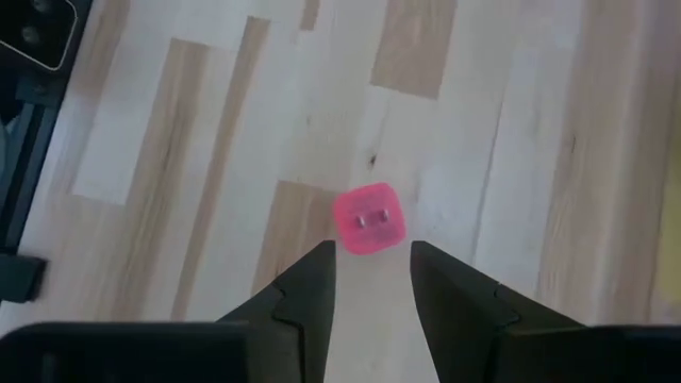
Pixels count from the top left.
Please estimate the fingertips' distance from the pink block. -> 72 millimetres.
